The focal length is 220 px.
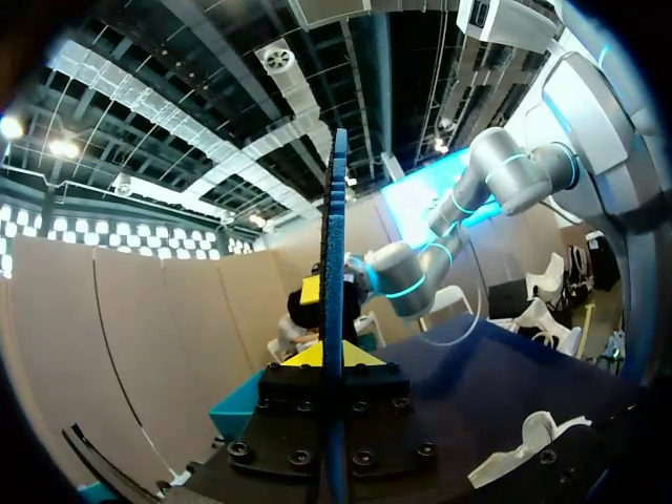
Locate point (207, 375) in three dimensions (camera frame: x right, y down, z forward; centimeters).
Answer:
(-118.5, 110.6, 162.1)

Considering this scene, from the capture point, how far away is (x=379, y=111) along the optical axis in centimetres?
460.5

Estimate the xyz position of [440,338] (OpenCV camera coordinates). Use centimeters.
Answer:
(45.0, 34.4, 81.9)

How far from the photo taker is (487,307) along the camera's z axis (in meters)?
1.815

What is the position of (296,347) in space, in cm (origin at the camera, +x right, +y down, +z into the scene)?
(-35.2, 84.6, 196.0)

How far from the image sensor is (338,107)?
173.11 inches

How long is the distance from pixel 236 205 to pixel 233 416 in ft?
21.423

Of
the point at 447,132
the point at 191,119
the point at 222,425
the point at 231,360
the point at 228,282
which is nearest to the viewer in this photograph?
the point at 222,425

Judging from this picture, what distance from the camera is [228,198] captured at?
18.672 feet

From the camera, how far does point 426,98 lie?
13.978ft

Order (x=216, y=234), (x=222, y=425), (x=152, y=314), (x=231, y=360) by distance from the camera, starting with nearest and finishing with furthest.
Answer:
1. (x=222, y=425)
2. (x=152, y=314)
3. (x=231, y=360)
4. (x=216, y=234)

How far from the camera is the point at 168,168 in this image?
147.51 inches

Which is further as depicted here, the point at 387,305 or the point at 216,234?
the point at 216,234

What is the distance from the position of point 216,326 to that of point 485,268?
9.193ft

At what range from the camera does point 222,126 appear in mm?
3583

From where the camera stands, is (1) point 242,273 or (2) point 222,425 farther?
(1) point 242,273

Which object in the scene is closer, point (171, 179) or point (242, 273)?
point (242, 273)

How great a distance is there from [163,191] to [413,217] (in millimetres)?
5218

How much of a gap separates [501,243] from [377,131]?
4.969 metres

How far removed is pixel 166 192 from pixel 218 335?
13.500 ft

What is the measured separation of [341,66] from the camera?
3.283 m

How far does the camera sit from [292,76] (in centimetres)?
285.0

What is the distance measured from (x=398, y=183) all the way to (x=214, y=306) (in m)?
2.235
